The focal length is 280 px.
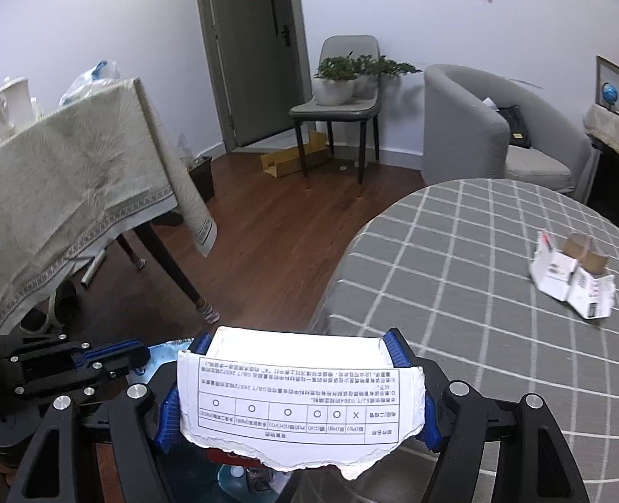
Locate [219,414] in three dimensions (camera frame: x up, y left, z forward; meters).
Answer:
(-0.047, 0.026, 0.069)

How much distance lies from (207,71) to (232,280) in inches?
71.72

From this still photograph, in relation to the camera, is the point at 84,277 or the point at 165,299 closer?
the point at 165,299

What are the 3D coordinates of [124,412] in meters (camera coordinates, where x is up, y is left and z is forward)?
(-0.045, 0.051, 0.057)

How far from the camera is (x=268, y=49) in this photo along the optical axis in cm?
206.9

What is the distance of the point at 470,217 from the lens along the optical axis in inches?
10.40

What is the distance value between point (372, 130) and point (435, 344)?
1670mm

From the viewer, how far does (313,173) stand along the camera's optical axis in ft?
5.472

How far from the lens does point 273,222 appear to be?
4.172ft

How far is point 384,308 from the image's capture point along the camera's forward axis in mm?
188

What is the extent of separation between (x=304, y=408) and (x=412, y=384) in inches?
1.34

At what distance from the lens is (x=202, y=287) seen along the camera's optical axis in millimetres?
975

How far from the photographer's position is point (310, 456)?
2.54 inches

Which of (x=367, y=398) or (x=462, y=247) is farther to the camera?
(x=462, y=247)

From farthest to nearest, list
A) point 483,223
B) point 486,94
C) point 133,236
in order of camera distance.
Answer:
point 133,236 > point 486,94 > point 483,223

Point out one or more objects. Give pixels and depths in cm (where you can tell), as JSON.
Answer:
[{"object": "beige cloth", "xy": [45, 187]}, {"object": "wooden floor", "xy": [268, 205], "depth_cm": 140.9}, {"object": "grey checked tablecloth", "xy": [459, 270], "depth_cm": 20.8}, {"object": "grey armchair", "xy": [482, 132], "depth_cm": 69.3}]

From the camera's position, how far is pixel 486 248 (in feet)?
0.735

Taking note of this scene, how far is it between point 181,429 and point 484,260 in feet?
0.806
